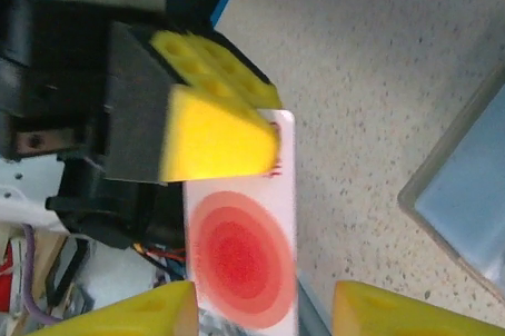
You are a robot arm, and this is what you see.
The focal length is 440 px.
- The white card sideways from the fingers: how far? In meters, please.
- 0.008 m left.
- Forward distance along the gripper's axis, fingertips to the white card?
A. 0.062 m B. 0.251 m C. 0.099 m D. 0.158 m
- A
